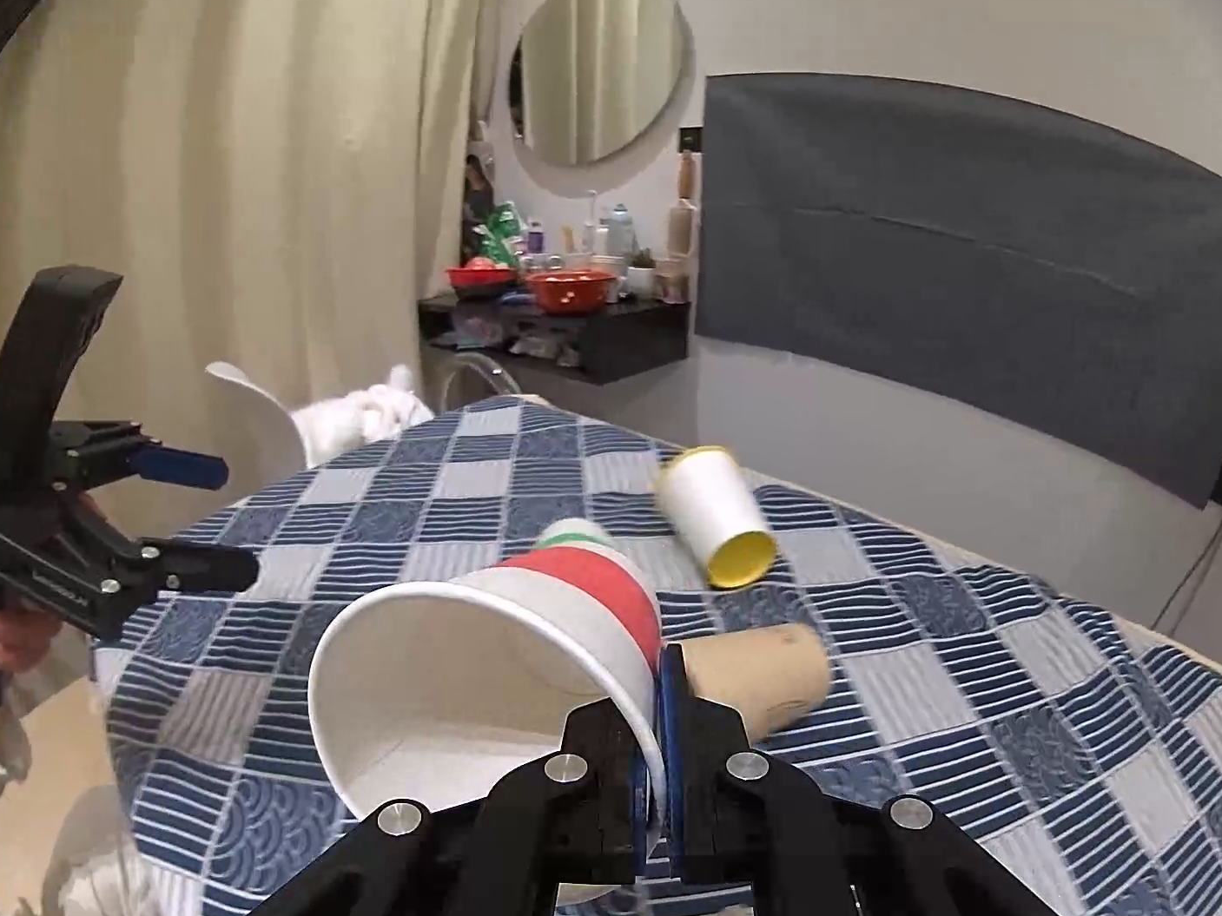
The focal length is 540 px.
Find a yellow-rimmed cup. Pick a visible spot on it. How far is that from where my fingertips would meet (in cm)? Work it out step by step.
Where the fingertips would meet: pixel (643, 678), depth ≈ 12.9 cm
Yellow-rimmed cup: pixel (707, 498), depth ≈ 37.7 cm
Forward = object depth - fingertip depth = 37.7 - 12.9 = 24.8 cm
Right of the fingertips ≈ 4.8 cm
Down from the fingertips ≈ -6.0 cm
Distance = √(forward² + right² + down²) = √(24.8² + 4.8² + (-6.0)²) = 26.0 cm
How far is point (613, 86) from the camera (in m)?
0.932
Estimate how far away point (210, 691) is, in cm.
25.5
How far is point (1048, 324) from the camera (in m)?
0.661
